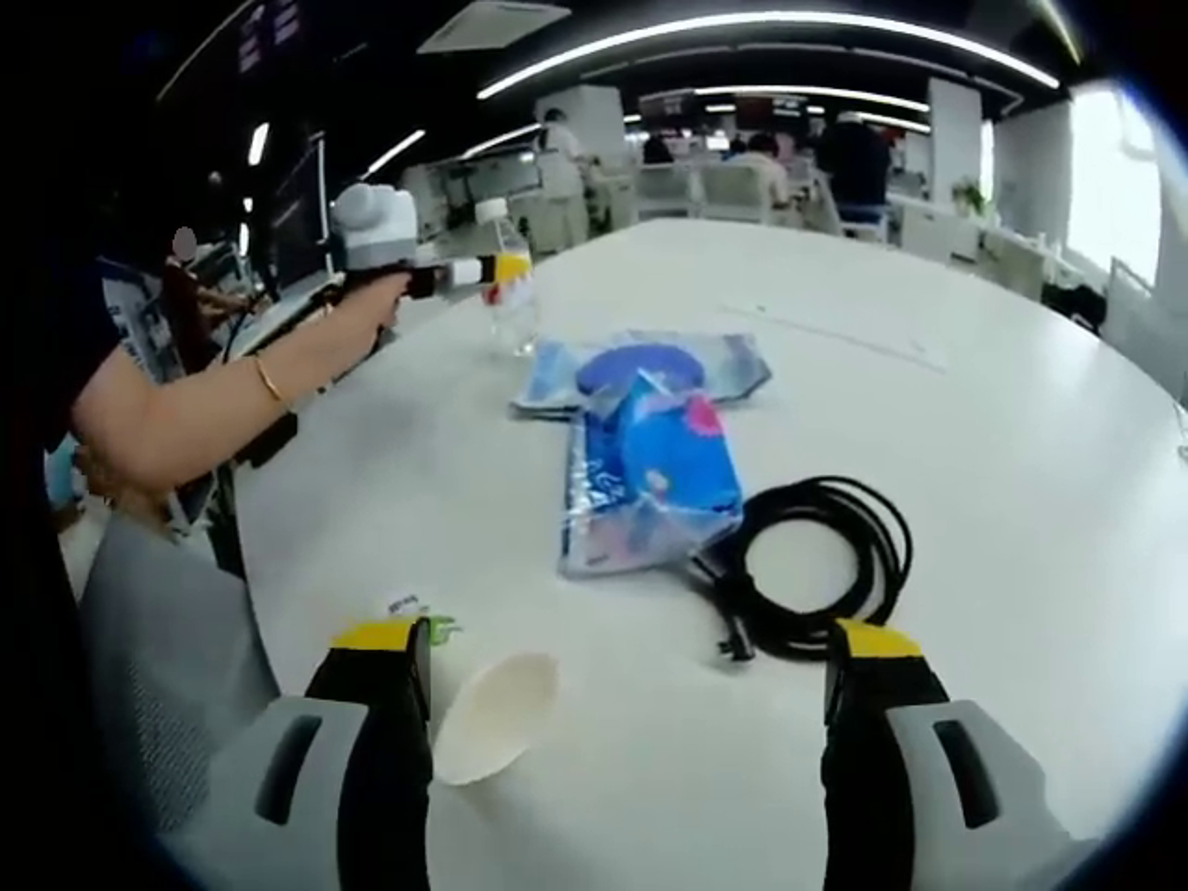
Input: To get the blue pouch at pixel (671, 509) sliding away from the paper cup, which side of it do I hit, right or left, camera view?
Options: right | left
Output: left
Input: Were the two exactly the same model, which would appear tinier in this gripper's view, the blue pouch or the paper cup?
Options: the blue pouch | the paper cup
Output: the blue pouch
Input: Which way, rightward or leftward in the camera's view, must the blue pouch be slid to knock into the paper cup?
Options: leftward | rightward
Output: leftward
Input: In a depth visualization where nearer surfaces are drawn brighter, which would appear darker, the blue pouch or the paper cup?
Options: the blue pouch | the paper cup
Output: the blue pouch
